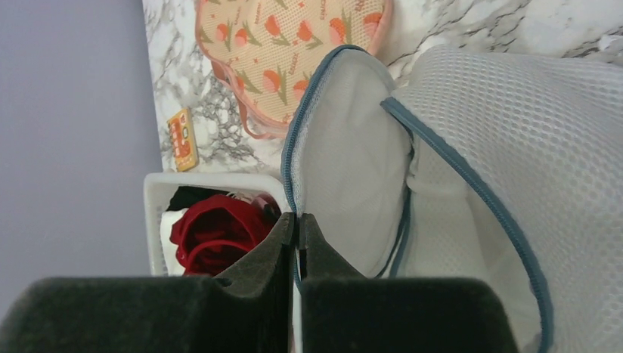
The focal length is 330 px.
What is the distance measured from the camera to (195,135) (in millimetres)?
578

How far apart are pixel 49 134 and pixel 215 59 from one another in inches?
17.23

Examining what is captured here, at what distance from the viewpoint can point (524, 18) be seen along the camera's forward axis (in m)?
0.21

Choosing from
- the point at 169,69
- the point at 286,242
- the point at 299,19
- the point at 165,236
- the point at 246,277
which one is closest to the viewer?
the point at 246,277

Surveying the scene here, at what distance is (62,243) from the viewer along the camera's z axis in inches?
24.38

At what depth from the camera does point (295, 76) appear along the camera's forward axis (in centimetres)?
34.5

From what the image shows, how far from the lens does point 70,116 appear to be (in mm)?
645

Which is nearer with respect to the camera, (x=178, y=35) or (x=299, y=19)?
(x=299, y=19)

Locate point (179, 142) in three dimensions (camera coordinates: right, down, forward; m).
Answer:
(-0.243, -0.063, 0.605)

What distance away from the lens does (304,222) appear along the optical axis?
128 mm

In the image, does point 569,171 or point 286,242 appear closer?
point 286,242

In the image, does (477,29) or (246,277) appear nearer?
(246,277)

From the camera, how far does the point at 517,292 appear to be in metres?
0.19

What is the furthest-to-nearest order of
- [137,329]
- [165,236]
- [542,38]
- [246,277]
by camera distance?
[165,236] > [542,38] > [246,277] > [137,329]

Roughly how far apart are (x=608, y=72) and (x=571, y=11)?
6.1cm

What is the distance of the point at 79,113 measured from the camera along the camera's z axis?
65.6 centimetres

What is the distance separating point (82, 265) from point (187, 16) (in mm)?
514

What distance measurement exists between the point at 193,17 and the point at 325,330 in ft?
2.02

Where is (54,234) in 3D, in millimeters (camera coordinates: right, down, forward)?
(-484, 110, 611)

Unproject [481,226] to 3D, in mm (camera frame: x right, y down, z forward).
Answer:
(107, 31, 205)

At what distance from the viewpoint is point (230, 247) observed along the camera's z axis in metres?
0.28

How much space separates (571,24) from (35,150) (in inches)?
30.94

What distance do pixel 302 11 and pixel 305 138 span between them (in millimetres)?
240
